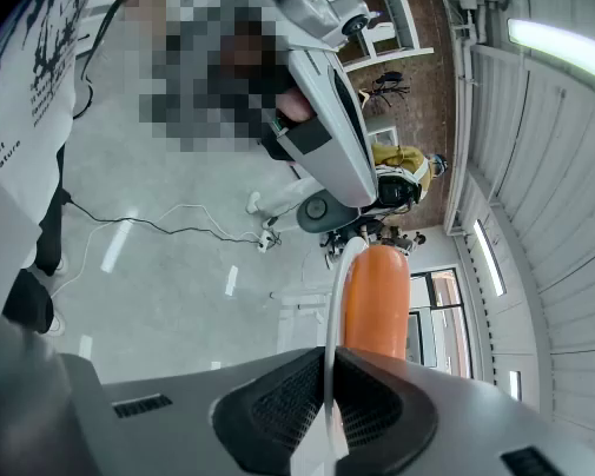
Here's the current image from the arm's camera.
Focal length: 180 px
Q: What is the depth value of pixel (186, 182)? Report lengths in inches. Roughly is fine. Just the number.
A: 46
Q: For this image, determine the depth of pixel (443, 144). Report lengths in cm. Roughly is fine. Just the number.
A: 216
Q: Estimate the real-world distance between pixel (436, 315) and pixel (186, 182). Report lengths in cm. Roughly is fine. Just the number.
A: 463
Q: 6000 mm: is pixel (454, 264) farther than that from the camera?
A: no
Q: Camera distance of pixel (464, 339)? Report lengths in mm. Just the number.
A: 2288
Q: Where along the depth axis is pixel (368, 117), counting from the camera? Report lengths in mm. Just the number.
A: 2197
